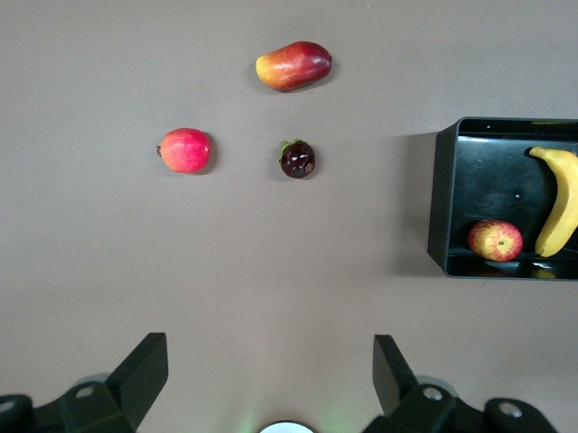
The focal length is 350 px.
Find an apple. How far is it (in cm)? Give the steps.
Location: (494, 241)
Edge pixels: (495, 220), (495, 261)
Size in the image = 261 - 220 = 41 px
Real size ~ 6.6 cm
Depth = focal length * real size / size in the image = 350 * 6.6 / 41 = 56.3 cm
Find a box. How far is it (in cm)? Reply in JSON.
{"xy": [440, 199], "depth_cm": 57.3}
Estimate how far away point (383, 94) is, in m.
0.596
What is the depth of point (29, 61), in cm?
60.9
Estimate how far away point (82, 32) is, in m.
0.599
